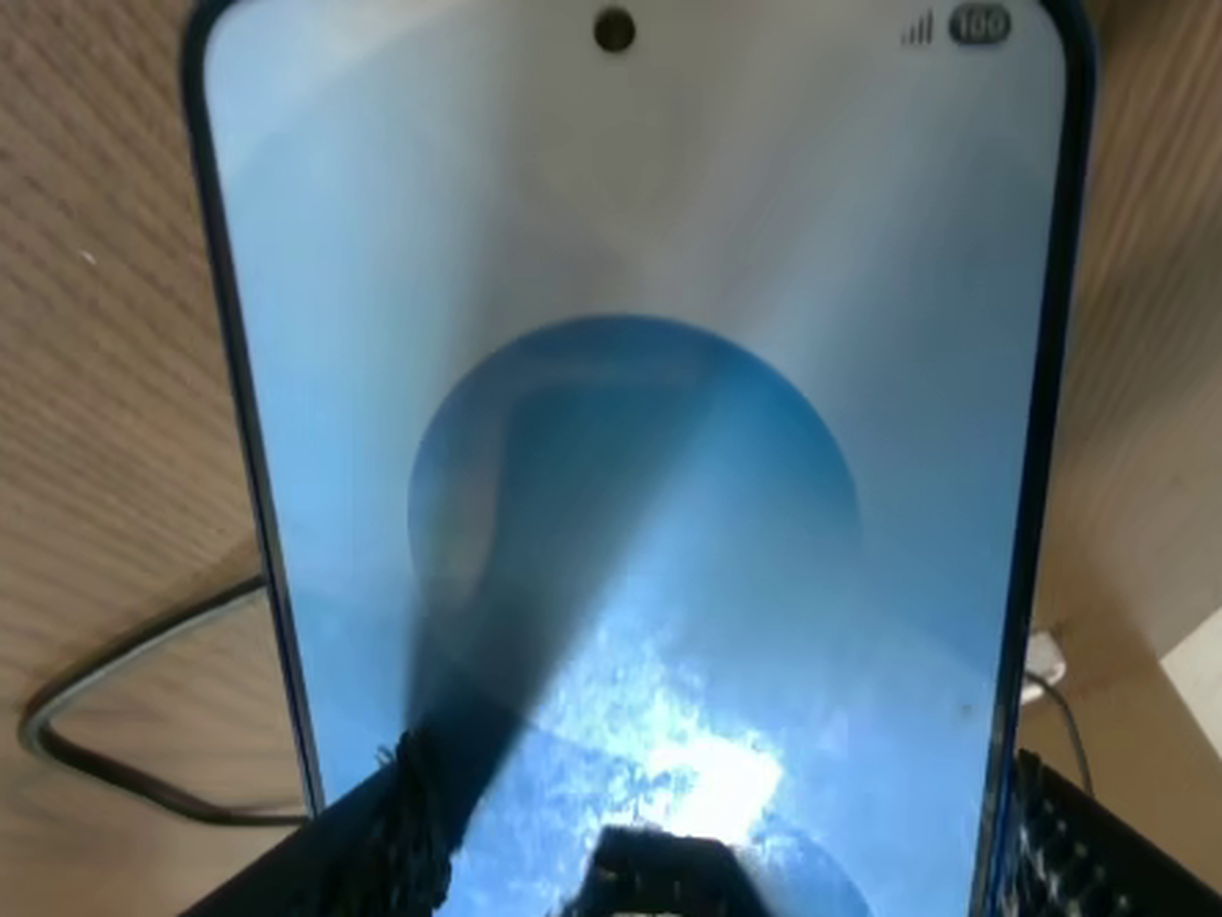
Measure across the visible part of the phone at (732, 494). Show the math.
Actual span: about 7.6 cm
Opposite edges: (254, 494), (1044, 494)
Apparent span = 1044 - 254 = 790 px
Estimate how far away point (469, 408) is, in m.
0.082
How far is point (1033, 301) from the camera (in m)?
0.076
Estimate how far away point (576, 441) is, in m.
0.083
